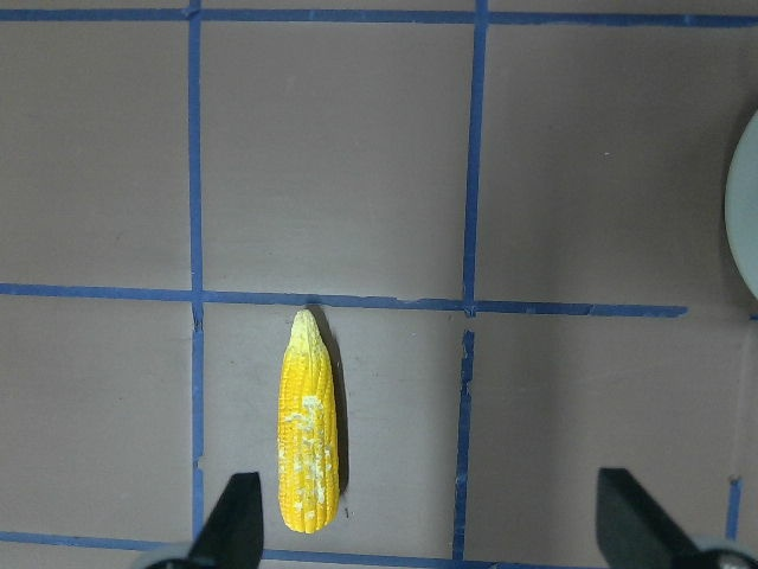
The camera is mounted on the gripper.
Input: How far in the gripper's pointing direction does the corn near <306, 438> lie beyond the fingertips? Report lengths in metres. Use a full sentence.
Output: The corn near <306, 438> lies ahead of the gripper tips, along the gripper axis, by 0.290 metres.
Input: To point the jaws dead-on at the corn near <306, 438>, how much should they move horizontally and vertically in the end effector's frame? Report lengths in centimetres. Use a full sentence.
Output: The sideways and vertical offset from the gripper's axis to the corn near <306, 438> is 7.6 centimetres to the left and 10.1 centimetres down.
